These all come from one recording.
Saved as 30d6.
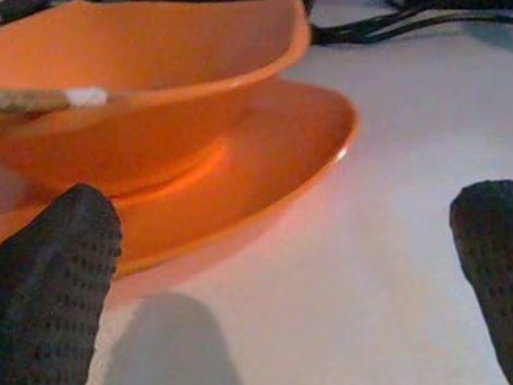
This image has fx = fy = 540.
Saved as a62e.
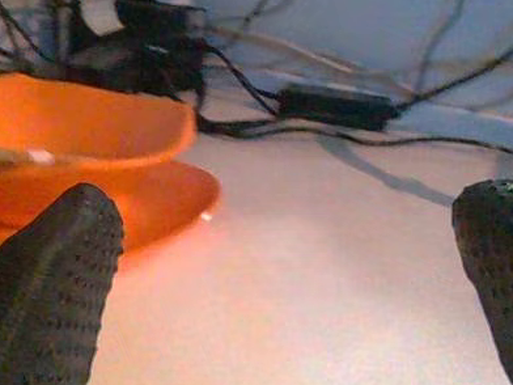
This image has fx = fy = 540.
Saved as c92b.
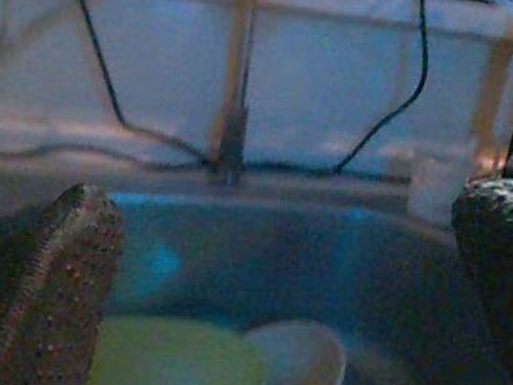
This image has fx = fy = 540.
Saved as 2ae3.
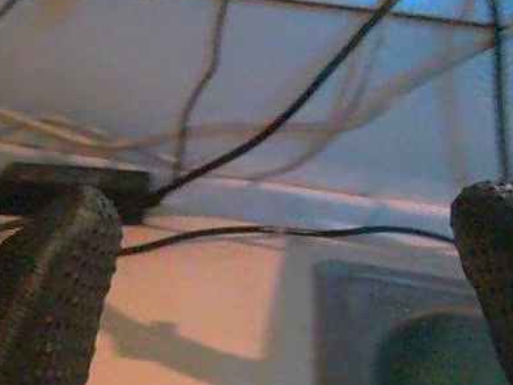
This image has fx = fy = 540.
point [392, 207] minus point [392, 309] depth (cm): 8.3
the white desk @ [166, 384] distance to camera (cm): 27.7
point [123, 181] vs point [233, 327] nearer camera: point [233, 327]
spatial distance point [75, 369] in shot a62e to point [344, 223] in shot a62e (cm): 31.7
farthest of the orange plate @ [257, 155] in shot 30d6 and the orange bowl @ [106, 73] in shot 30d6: orange bowl
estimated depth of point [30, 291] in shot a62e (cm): 6.6
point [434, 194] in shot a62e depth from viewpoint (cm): 45.1
